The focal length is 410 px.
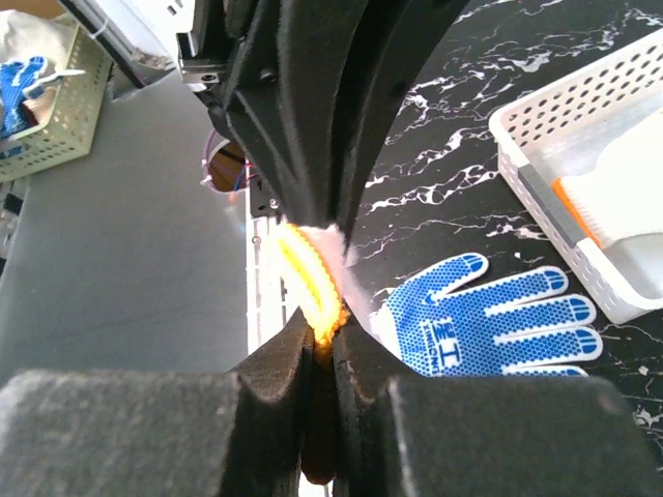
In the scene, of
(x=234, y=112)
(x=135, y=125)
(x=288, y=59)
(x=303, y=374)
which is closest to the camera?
(x=303, y=374)

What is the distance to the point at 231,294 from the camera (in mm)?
474

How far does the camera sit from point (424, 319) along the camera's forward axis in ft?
1.286

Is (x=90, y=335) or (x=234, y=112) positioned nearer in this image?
(x=234, y=112)

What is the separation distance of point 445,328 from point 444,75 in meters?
0.333

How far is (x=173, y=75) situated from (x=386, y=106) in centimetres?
68.3

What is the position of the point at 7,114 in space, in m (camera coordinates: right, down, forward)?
(-0.489, -0.209, 0.606)

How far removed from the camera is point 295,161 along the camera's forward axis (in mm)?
148

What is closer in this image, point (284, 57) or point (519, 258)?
point (284, 57)

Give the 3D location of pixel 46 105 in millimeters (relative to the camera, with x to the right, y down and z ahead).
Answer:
(-442, -229, 620)

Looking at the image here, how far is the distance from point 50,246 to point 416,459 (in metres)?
0.726

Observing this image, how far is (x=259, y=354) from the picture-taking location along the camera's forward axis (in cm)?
8.9

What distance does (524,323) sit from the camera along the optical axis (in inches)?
14.18

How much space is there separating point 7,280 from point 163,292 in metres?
0.300

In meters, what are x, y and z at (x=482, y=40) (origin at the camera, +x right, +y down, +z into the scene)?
(0.195, -0.276, 0.524)

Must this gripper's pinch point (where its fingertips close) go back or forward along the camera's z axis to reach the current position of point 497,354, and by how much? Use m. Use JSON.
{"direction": "forward", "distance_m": 0.210}

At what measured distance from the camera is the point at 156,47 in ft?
2.293

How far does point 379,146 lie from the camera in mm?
148

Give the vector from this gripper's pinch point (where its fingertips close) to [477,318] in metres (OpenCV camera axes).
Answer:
(0.137, 0.042, 0.229)

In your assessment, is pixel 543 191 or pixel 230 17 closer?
pixel 230 17

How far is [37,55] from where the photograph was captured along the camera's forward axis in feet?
2.150

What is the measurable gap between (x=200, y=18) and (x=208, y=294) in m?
0.383

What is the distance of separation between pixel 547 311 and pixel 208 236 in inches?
15.45

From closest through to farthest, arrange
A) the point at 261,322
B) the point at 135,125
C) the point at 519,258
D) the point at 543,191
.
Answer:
the point at 543,191, the point at 519,258, the point at 261,322, the point at 135,125

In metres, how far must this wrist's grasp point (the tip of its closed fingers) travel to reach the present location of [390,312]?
0.257

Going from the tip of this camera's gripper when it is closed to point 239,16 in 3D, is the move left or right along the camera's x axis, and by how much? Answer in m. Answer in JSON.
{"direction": "left", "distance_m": 0.025}

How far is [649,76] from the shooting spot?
392mm
